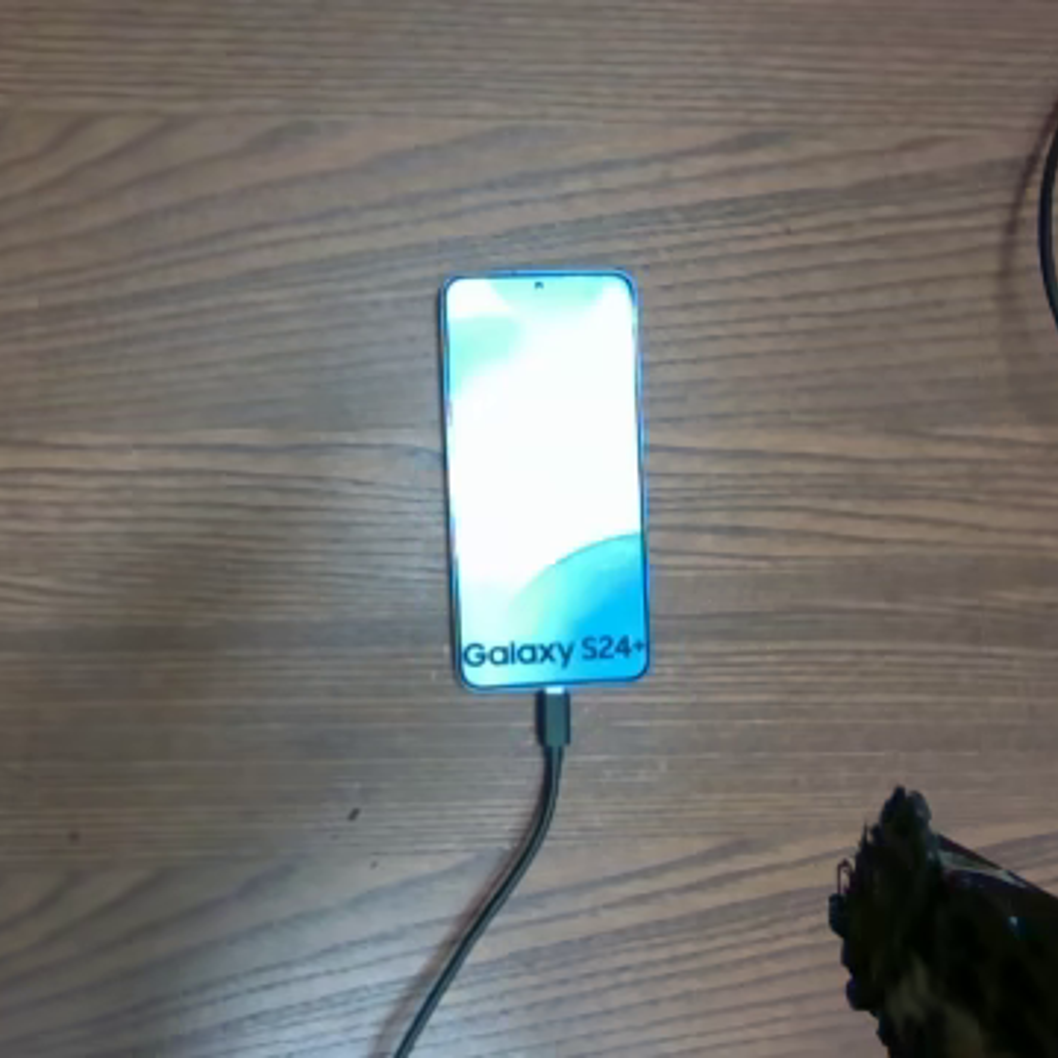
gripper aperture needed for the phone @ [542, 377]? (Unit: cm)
I'd estimate 7.3 centimeters.
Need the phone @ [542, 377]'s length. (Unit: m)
Best guess, 0.156 meters.
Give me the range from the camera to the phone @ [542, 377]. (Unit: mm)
363 millimeters or so.
